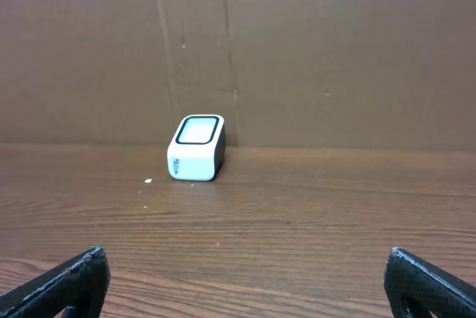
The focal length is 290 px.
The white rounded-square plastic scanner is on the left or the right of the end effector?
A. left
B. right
A
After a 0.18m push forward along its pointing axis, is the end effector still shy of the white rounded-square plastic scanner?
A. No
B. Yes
B
